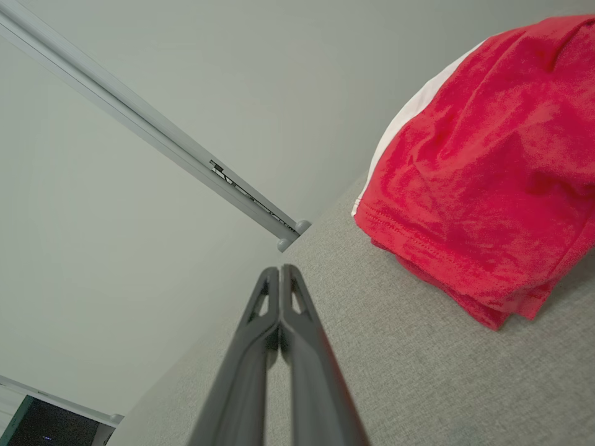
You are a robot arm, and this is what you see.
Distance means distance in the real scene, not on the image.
distance from the spot at pixel 558,194 to the spot at pixel 94,148?
=> 80.2 centimetres
How far from the camera would you say the spot at pixel 39,213 is?
=> 70.7 centimetres
So is the spot at pixel 11,243 further from the camera than 200 centimetres, would you say? Answer yes or no.
=> no
Estimate the distance that separates the spot at pixel 379,60 and the spot at pixel 39,213.
=> 85.9 centimetres
Need the closer of the spot at pixel 375,310 and the spot at pixel 94,148 to the camera.
=> the spot at pixel 375,310
What's the as-the-crow-flies distance from the spot at pixel 11,243 to the spot at pixel 393,420?
=> 96.7 centimetres
